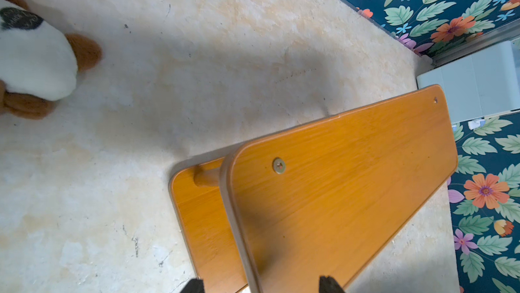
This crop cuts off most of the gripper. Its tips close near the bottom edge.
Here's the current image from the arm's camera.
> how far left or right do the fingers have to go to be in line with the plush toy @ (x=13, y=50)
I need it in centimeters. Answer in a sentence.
To line the gripper up with the plush toy @ (x=13, y=50), it needs to move 16.6 cm left.
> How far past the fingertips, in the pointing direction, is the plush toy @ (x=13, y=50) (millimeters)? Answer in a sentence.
The forward offset of the plush toy @ (x=13, y=50) from the gripper's fingertips along the gripper's axis is 98 mm.
